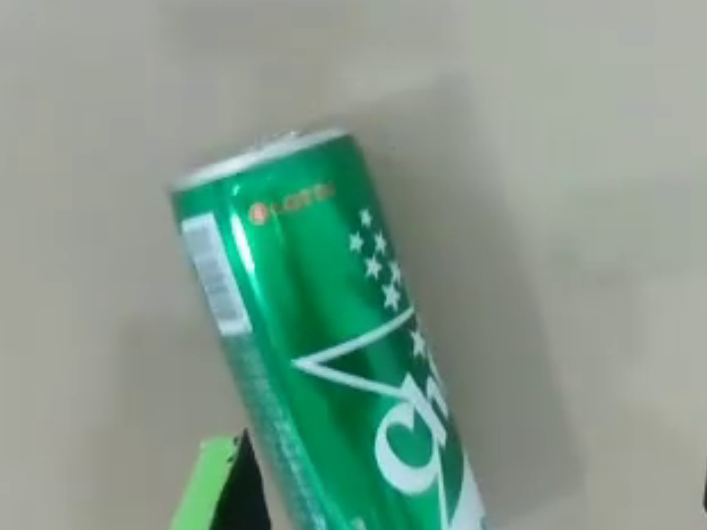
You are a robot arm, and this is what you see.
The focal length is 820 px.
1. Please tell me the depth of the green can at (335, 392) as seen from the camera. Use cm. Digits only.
19.2
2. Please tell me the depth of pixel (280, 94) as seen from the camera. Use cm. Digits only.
23.2
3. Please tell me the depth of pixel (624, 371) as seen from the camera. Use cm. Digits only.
24.1
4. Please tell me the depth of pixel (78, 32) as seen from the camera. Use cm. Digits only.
23.1
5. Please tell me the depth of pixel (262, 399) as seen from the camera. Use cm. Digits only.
19.8
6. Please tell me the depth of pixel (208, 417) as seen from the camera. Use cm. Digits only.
24.7
